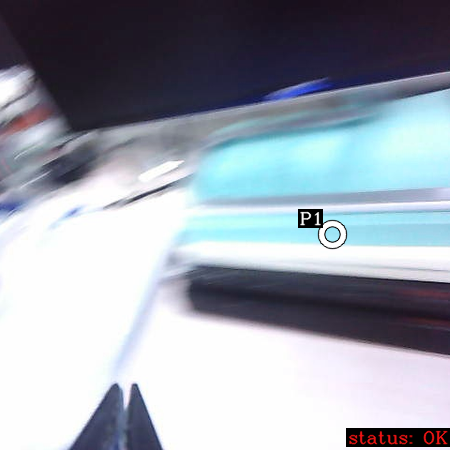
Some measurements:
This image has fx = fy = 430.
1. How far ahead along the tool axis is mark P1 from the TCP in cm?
23.5
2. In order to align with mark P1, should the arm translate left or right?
right
